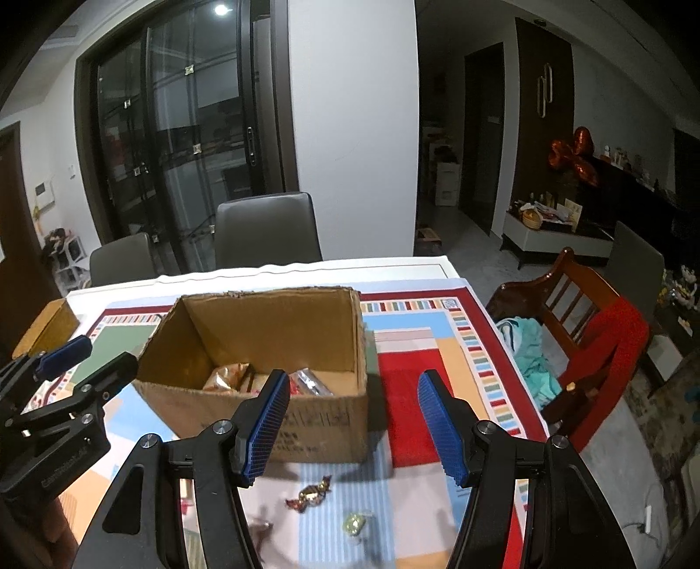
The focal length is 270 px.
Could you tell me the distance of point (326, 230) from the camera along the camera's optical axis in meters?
1.389

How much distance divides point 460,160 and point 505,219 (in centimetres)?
130.6

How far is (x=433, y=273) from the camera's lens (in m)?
0.606

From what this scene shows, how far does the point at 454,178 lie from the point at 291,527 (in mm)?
3625

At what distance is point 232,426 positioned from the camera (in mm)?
72

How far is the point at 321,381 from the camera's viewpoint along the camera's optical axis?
1.181 feet

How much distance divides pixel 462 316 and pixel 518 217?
6.618ft

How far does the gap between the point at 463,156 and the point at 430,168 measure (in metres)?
0.466

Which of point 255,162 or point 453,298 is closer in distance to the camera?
point 453,298

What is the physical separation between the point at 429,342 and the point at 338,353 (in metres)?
0.162

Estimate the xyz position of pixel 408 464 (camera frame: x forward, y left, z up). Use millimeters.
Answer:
(270, -63, -191)

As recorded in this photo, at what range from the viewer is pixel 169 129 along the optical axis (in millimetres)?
1039

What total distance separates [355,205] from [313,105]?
0.553 m

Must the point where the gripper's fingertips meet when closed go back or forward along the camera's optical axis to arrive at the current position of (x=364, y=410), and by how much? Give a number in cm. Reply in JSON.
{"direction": "forward", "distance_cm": 7.1}

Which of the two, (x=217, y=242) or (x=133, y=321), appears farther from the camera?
(x=217, y=242)

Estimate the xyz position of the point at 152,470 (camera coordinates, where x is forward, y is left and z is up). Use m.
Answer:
(0.048, 0.057, -0.048)

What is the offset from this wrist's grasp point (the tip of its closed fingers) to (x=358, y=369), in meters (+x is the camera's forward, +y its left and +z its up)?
(0.085, -0.003, -0.018)

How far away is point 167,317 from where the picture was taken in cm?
26.7

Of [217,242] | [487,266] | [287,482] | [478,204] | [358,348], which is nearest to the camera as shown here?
[358,348]

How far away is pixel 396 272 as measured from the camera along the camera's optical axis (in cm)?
61.3

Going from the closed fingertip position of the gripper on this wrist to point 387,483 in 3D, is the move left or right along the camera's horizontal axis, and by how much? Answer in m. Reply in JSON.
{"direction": "right", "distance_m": 0.037}

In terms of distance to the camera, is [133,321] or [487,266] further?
[487,266]

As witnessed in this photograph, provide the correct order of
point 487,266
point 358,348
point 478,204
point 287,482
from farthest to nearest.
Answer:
1. point 478,204
2. point 487,266
3. point 287,482
4. point 358,348

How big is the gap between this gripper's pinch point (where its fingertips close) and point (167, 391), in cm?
17.9

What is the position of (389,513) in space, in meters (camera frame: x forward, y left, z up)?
(0.224, -0.038, -0.229)

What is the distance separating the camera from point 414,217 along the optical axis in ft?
4.472

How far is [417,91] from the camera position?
95.4cm
